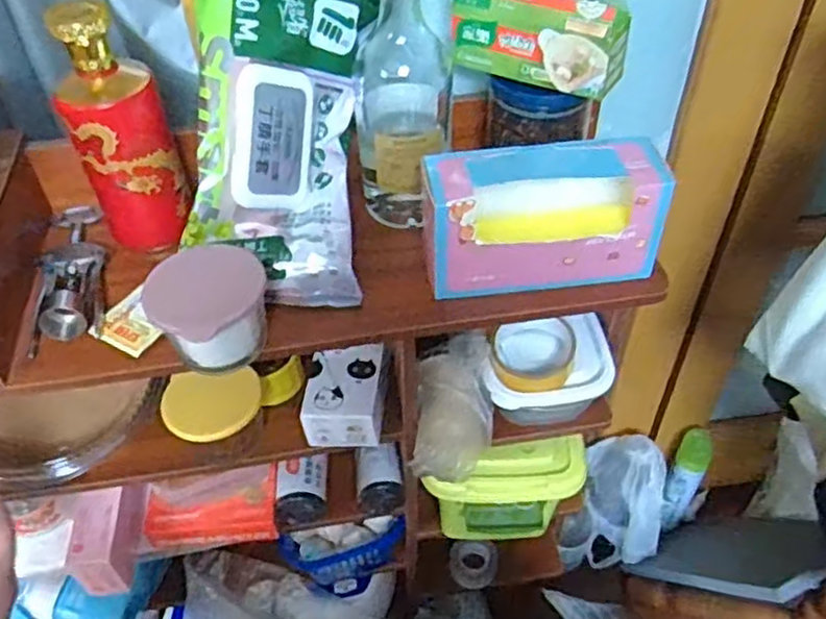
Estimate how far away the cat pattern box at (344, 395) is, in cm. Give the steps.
Endpoints: (344, 348), (344, 448)
Actual size ≈ 10.0 cm
Size in pixels = 448 - 348 = 100 px
Focal length ≈ 720 px
Depth = focal length × actual size / size in pixels = 720 × 10.0 / 100 = 72.0 cm
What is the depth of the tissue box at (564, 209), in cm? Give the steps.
Endpoints: (423, 228), (671, 204)
Actual size ≈ 21.1 cm
Size in pixels = √((671 - 423)² + (228 - 204)²) = 249 px
Depth = focal length × actual size / size in pixels = 720 × 21.1 / 249 = 61.0 cm
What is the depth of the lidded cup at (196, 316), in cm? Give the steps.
Endpoints: (203, 244), (203, 371)
Actual size ≈ 10.1 cm
Size in pixels = 371 - 244 = 127 px
Depth = focal length × actual size / size in pixels = 720 × 10.1 / 127 = 57.3 cm
